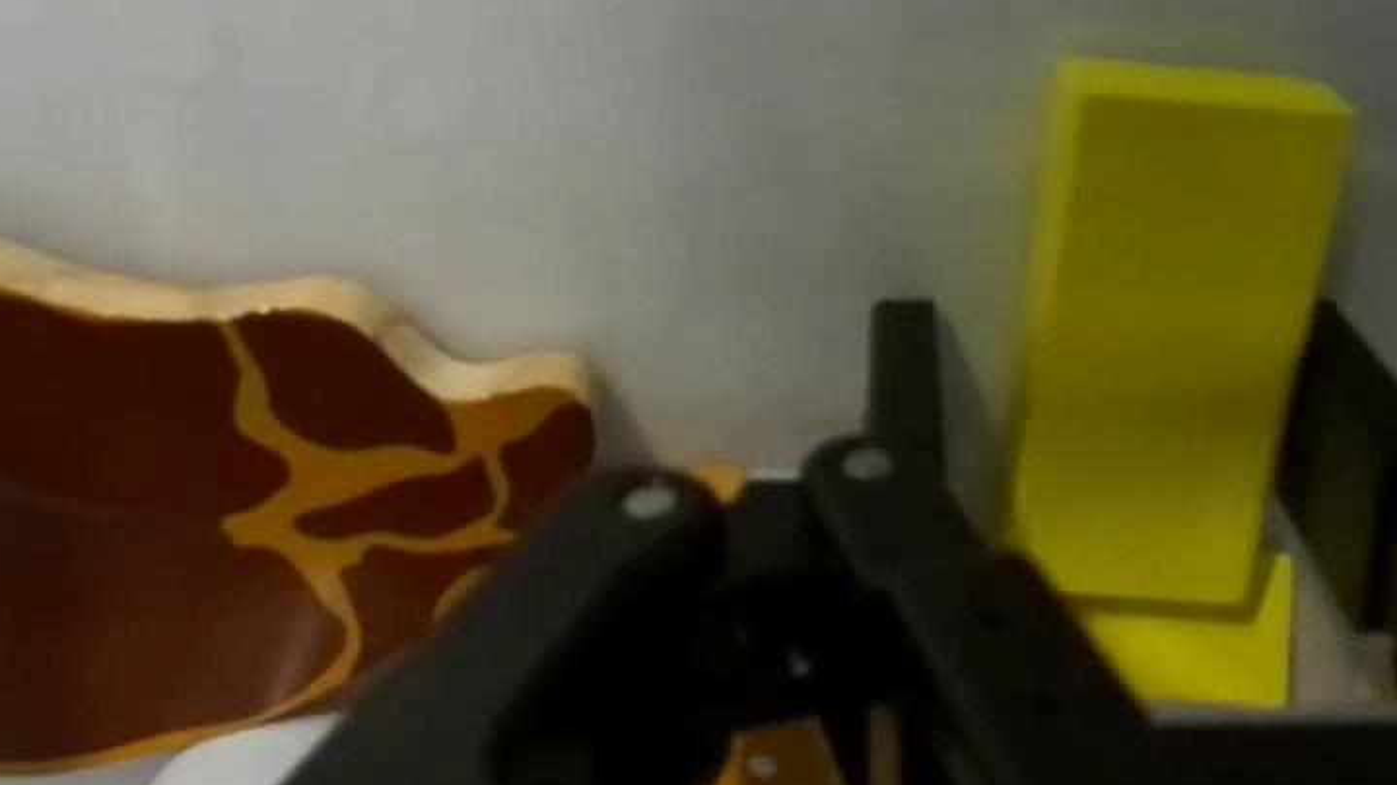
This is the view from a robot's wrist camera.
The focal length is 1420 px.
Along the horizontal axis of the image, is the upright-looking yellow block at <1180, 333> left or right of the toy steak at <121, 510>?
right

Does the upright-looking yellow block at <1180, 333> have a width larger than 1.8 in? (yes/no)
no

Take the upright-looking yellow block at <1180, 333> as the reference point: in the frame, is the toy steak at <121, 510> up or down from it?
down

